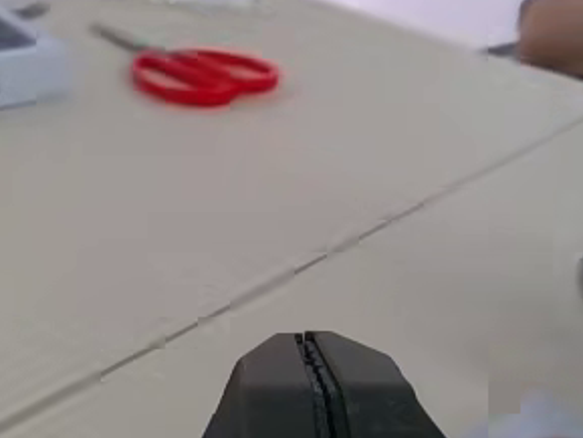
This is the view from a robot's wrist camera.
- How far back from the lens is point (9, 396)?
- 22.1 centimeters
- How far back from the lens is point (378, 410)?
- 7.3 centimeters
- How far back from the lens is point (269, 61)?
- 53.4 centimeters
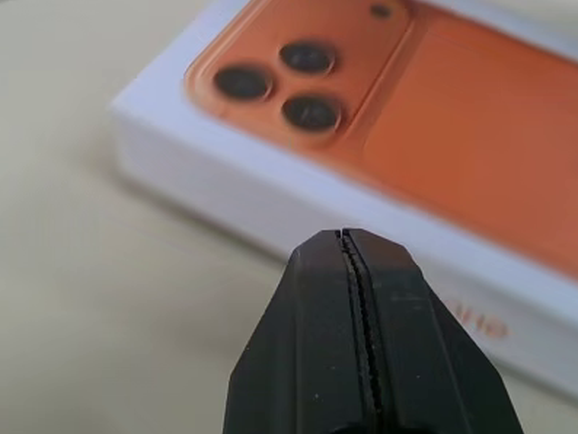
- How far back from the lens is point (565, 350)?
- 12.5 centimeters
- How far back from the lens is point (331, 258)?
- 8.0 centimeters
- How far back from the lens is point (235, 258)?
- 14.4 centimeters
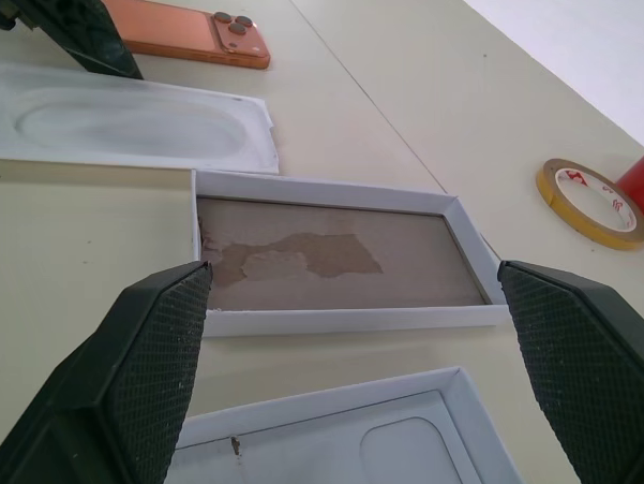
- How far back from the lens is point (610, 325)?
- 6.6 centimeters
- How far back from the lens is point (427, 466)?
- 18.0 centimeters
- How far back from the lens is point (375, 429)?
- 18.3 centimeters
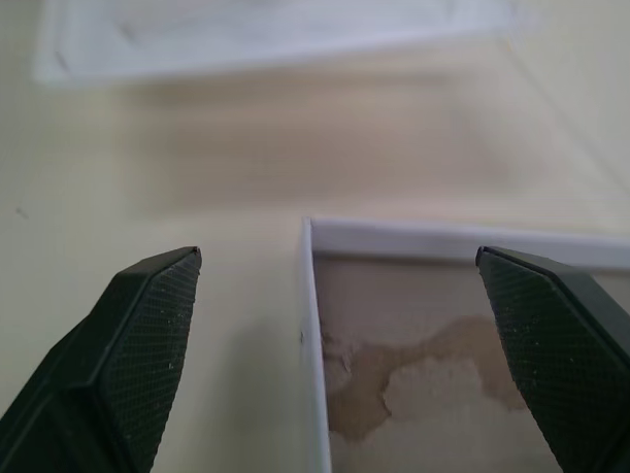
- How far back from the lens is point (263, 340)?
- 12.6 centimeters
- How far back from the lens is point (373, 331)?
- 13.8 centimeters
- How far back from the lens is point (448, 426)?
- 12.5 centimeters
